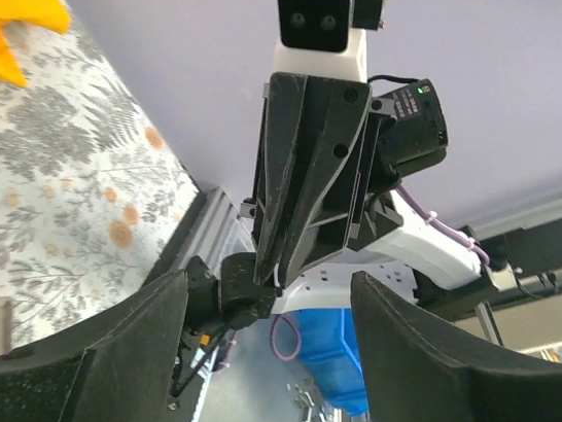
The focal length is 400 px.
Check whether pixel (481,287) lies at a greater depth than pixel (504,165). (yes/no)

no

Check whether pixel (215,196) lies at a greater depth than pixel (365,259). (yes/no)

yes

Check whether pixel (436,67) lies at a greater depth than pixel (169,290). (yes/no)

yes

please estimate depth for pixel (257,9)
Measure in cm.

64.5 cm

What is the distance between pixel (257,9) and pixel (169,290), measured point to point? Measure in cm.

62.7 cm

